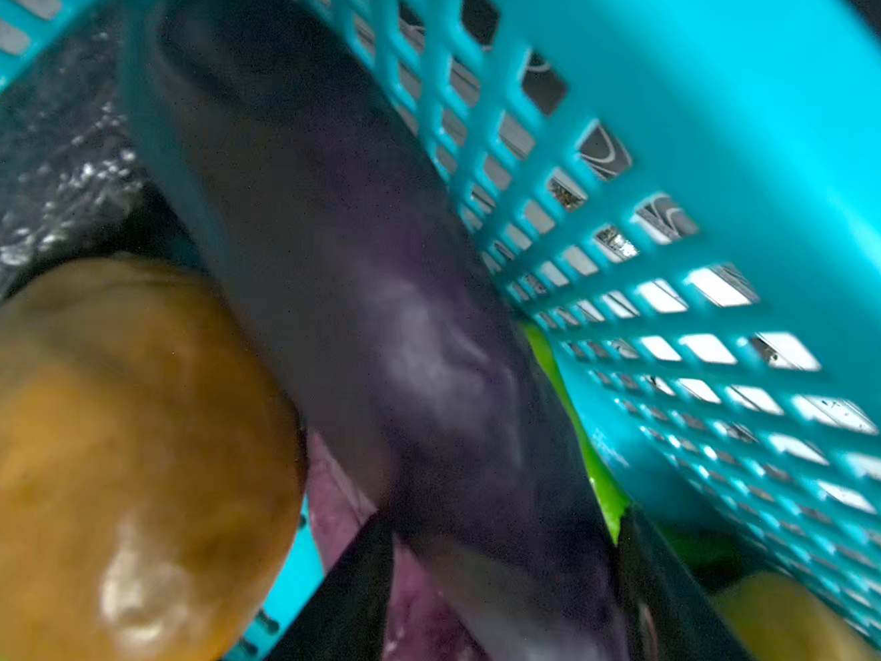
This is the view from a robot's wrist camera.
[request] Hauling the brown potato at (117, 447) over to the dark purple eggplant at (373, 280), which side of the brown potato at (117, 447) is the leading side, left or right? Answer in JSON.
[reply] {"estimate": "right"}
[request] With the camera looking straight north, which compass direction, east or west, leads from the dark purple eggplant at (373, 280) toward the brown potato at (117, 447)? Answer in JSON.
[reply] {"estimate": "west"}
[request] If y counts upward from the bottom of the image, does max(y of the brown potato at (117, 447), y of the dark purple eggplant at (373, 280)) equal the y of the brown potato at (117, 447)? Answer in JSON.
[reply] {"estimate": "no"}
